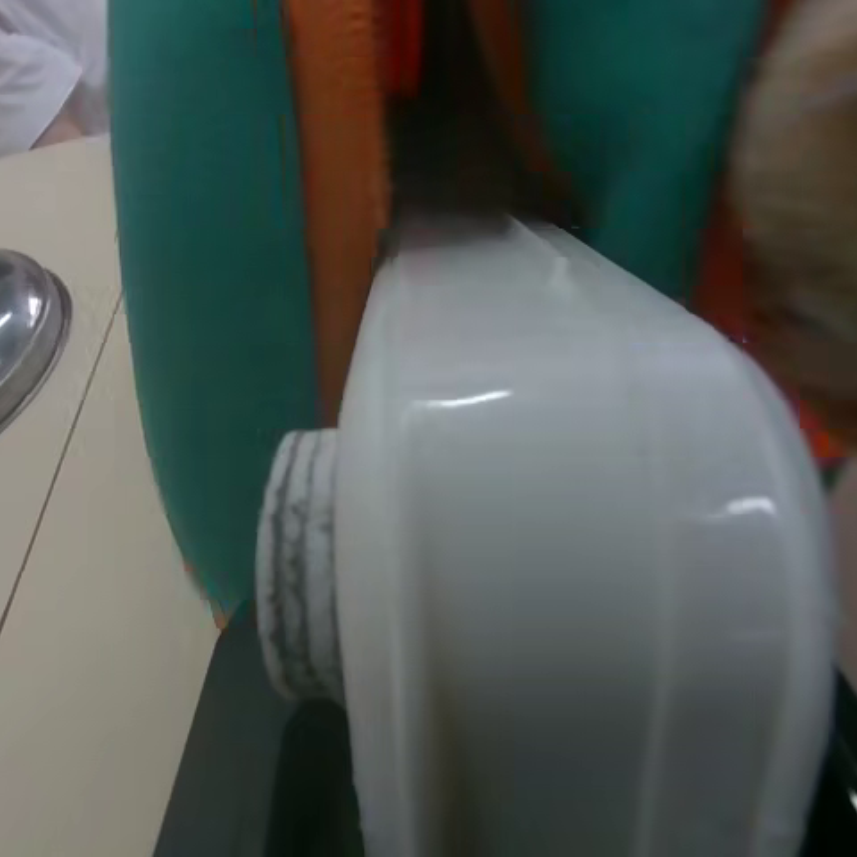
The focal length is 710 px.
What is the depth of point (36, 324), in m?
0.426
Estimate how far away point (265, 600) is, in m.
0.063
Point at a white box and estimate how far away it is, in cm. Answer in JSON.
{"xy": [579, 538], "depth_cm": 5.8}
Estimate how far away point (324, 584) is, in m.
0.063
